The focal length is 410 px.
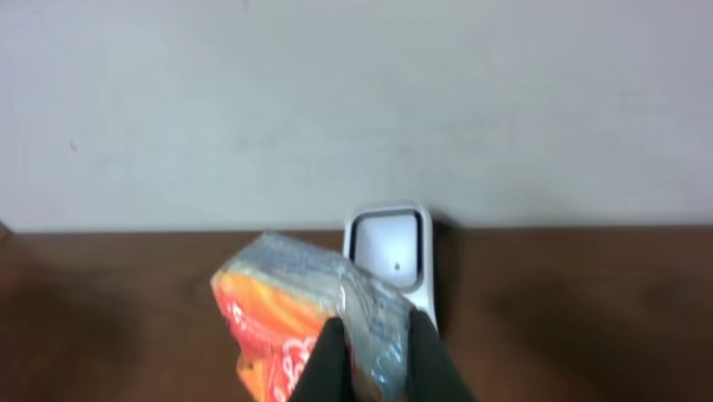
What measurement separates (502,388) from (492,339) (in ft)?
0.149

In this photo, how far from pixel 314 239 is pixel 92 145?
32.0cm

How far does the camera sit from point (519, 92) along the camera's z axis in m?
0.342

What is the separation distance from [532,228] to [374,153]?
19.7cm

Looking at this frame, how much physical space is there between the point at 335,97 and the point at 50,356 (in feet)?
1.551

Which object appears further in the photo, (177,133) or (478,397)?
(177,133)

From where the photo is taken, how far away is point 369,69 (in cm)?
36.7

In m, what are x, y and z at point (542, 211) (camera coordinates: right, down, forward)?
(0.196, 0.011, 0.421)

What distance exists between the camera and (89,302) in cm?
56.4

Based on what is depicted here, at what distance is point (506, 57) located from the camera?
32.6 cm

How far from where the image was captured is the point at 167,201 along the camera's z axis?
58.7 centimetres

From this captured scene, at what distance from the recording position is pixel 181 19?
38.6cm

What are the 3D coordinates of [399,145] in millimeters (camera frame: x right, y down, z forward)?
(44, -57, 414)

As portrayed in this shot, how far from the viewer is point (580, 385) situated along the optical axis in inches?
12.70

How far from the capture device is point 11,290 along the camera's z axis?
63.5cm

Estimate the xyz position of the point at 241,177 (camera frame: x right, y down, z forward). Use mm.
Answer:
(-142, -29, 510)

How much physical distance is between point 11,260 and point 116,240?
0.207 meters

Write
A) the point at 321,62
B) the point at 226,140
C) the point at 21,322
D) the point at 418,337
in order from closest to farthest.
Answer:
the point at 418,337 → the point at 321,62 → the point at 226,140 → the point at 21,322

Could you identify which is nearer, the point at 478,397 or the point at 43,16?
the point at 478,397

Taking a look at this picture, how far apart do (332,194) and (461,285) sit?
0.181m

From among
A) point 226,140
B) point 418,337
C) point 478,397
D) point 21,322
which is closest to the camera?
point 418,337

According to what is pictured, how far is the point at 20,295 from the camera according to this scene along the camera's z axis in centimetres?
61.8
